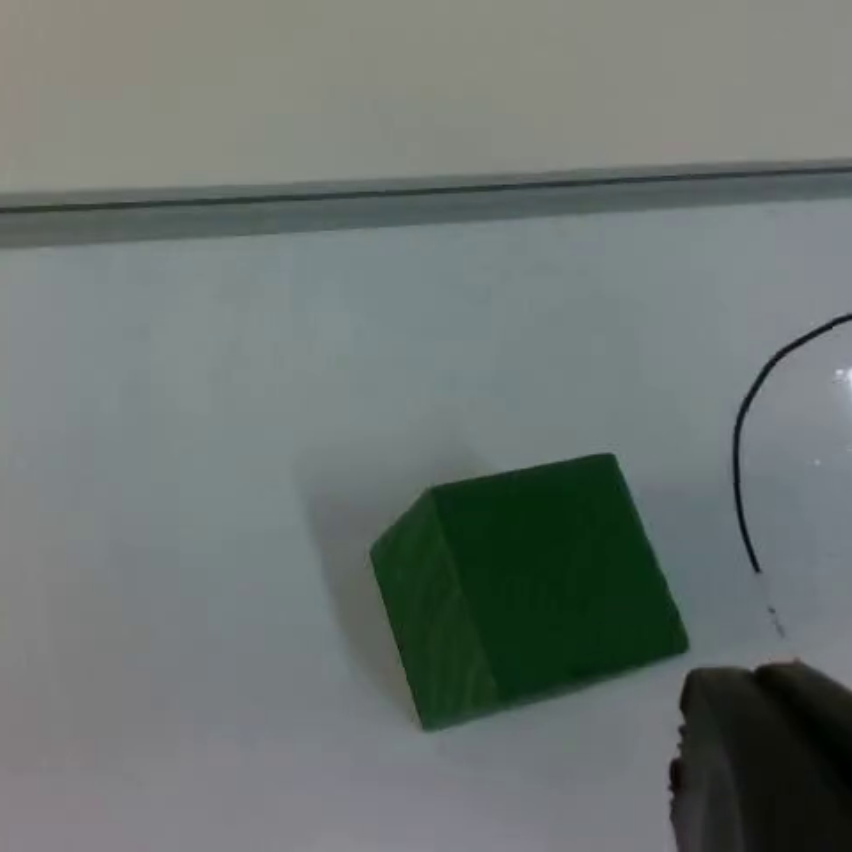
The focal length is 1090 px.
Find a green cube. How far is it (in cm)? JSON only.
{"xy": [524, 590], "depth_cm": 23.8}
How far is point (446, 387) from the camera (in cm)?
32.1
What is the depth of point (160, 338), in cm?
30.3
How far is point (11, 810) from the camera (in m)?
0.244
